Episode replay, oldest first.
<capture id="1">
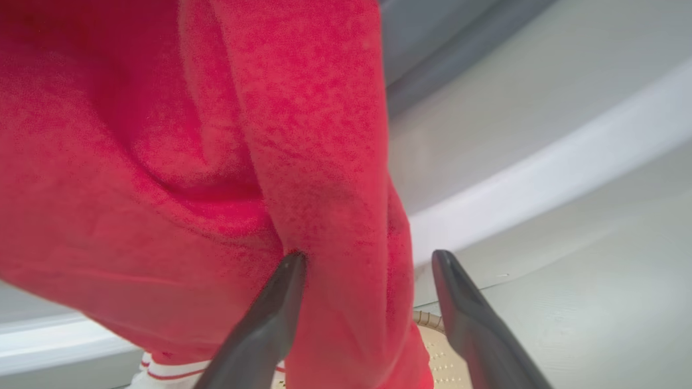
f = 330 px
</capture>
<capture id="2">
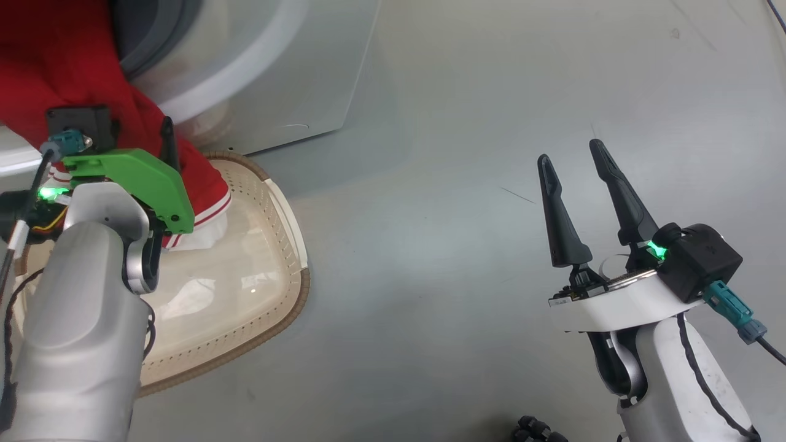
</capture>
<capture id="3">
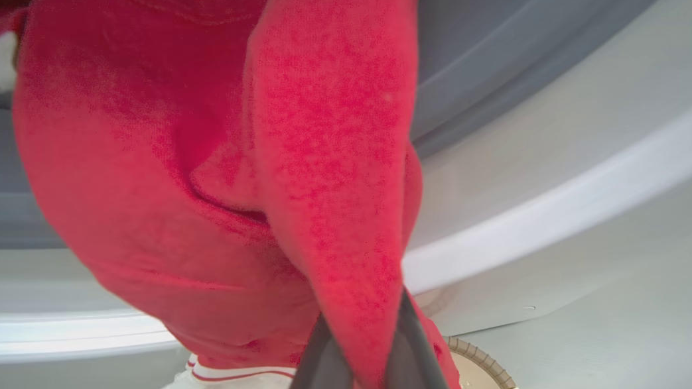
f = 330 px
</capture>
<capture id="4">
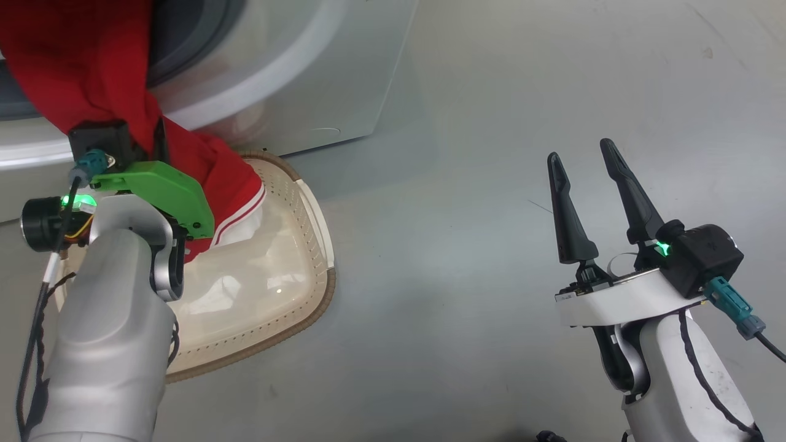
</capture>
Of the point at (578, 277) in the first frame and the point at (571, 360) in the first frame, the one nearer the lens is the point at (571, 360) in the first frame.
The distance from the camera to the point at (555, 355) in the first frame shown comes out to thirty-four centimetres.
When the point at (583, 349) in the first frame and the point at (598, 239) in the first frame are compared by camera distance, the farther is the point at (598, 239) in the first frame.
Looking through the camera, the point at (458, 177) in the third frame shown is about twelve centimetres away.
